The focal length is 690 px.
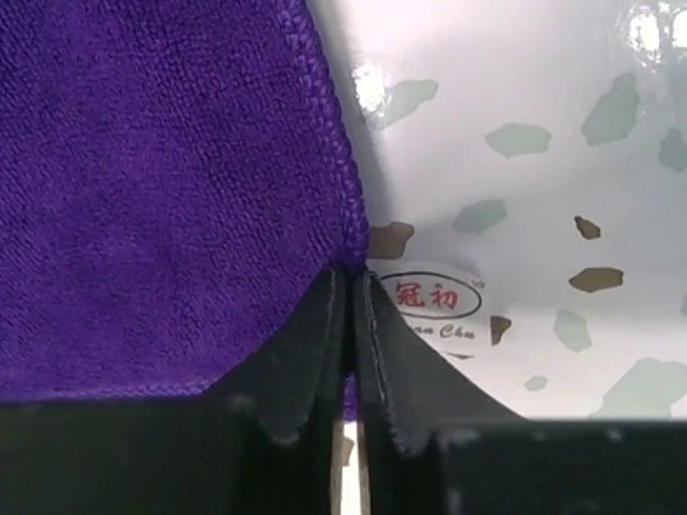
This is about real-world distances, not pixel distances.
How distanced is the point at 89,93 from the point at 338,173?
0.055 m

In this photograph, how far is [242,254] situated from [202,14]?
54mm

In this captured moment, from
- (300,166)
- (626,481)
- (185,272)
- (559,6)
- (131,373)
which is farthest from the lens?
(131,373)

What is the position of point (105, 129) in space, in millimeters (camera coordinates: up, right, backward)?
(27, -51, -146)

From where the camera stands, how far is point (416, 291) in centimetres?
15.3

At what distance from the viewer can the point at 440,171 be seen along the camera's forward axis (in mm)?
135

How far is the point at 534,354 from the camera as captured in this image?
0.154 m

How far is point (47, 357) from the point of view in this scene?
18.7 centimetres

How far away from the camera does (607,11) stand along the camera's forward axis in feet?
0.362

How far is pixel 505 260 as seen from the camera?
5.61 inches

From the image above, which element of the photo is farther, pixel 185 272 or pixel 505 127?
pixel 185 272

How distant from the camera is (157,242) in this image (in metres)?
0.160

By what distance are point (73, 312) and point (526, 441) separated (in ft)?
0.532

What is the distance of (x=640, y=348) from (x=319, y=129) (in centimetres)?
8.3

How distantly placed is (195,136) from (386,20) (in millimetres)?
47

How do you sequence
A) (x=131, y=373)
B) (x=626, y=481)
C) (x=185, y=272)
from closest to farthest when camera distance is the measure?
(x=626, y=481) < (x=185, y=272) < (x=131, y=373)

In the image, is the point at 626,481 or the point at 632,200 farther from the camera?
the point at 632,200

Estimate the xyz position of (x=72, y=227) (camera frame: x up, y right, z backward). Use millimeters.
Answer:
(7, -64, -161)

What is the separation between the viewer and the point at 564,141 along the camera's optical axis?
4.93 inches

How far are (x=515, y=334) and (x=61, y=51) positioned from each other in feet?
0.372

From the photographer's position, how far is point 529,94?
0.122 metres

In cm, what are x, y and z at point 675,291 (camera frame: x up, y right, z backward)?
(-0.7, 6.7, -13.7)

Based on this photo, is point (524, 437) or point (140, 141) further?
point (140, 141)
